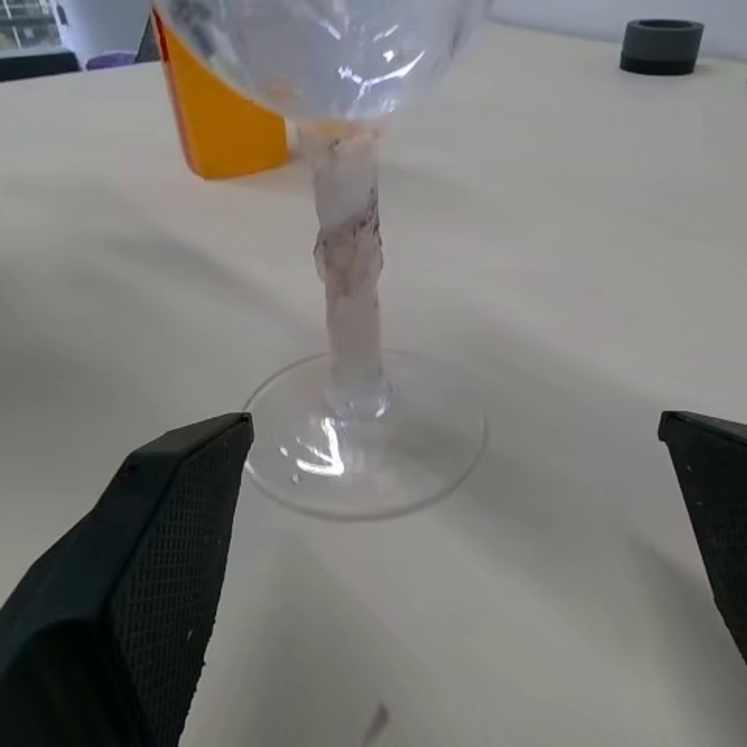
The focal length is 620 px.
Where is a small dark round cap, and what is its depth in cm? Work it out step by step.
Pixel: (660, 45)
Endpoints: (624, 44), (698, 50)
Size in the image = √((698 - 624)² + (50 - 44)²) = 74 px
Actual size ≈ 6.4 cm
Depth = focal length × actual size / size in the image = 620 × 6.4 / 74 = 53.6 cm
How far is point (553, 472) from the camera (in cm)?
15.7
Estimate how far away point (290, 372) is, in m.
0.197
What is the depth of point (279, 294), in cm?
24.2
